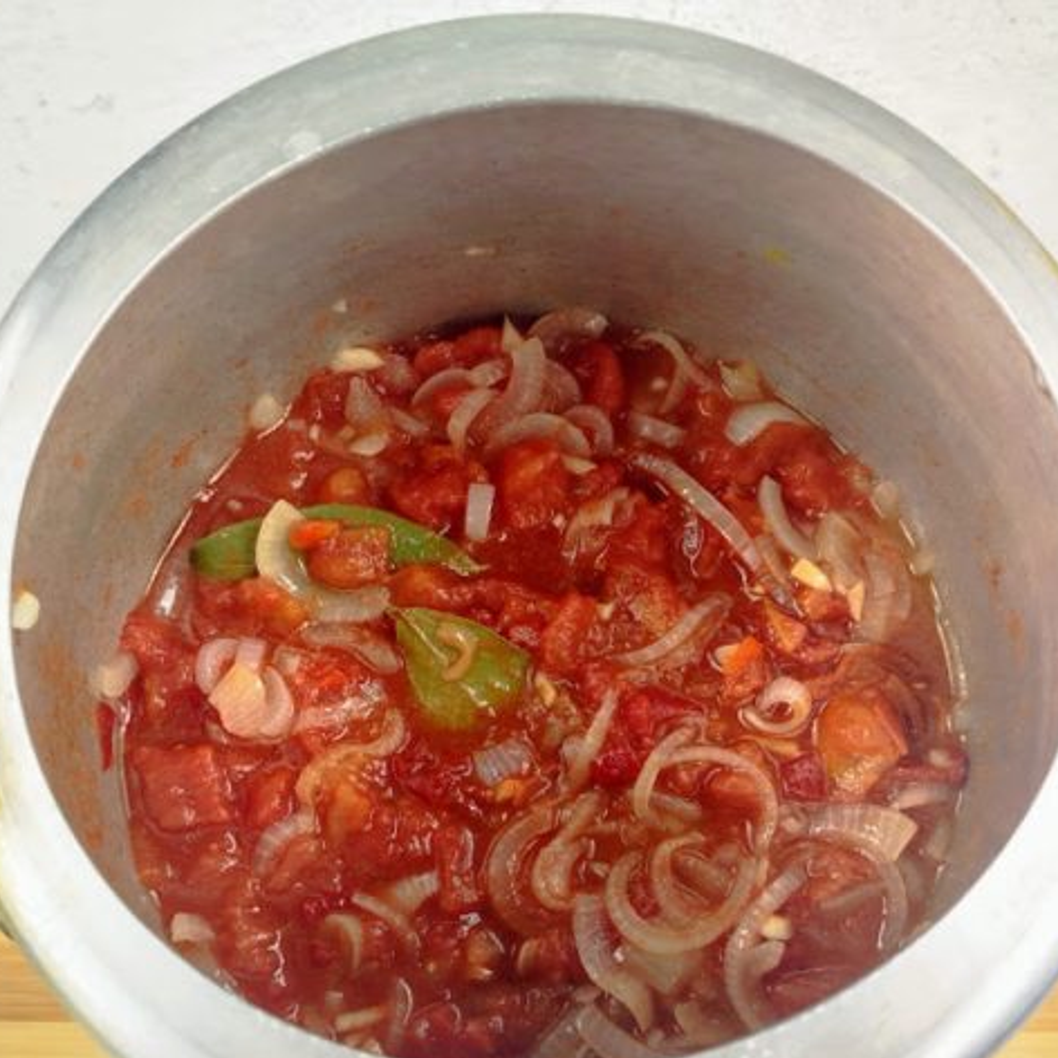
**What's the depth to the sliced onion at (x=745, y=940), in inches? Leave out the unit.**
19

